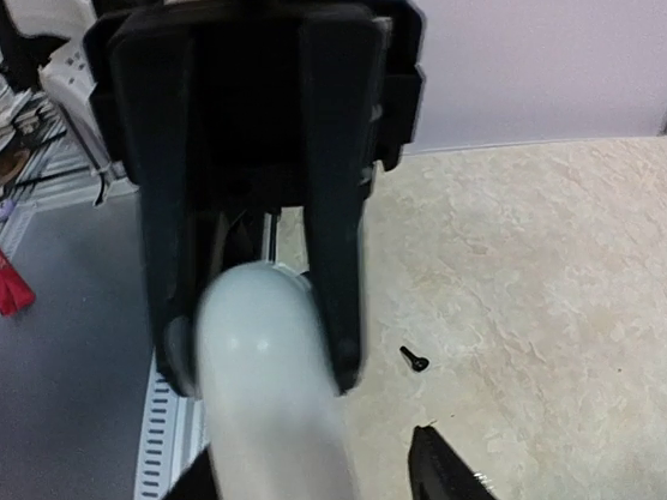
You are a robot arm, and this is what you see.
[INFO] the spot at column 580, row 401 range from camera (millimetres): 329
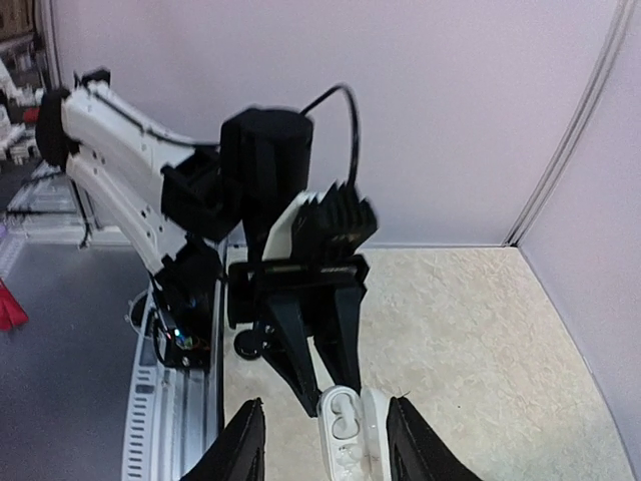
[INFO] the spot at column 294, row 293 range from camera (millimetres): 220
